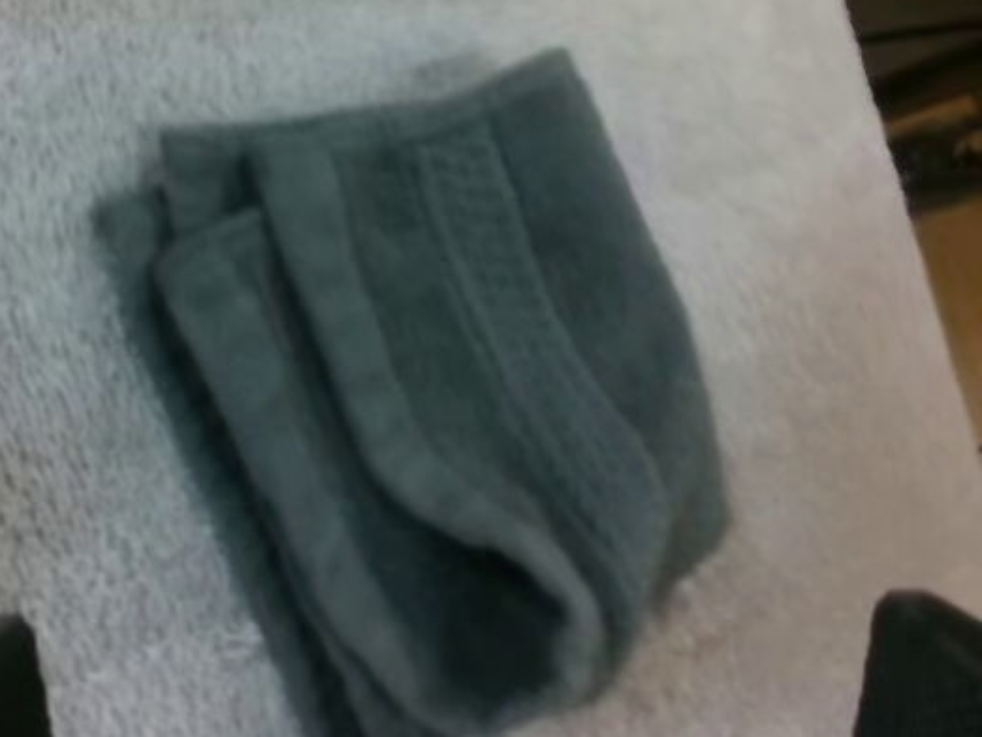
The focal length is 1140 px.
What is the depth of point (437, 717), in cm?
25.2
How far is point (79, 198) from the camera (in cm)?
22.6
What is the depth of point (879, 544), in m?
0.410
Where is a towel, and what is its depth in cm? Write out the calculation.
Position in the image: (420, 305)
Edge pixels: (320, 118), (573, 704)
Size in pixels = √((573 - 320)² + (704 - 118)²) = 638 px
Real size ≈ 15.3 cm
Distance = focal length · real size / size in pixels = 1140 · 15.3 / 638 = 27.3 cm
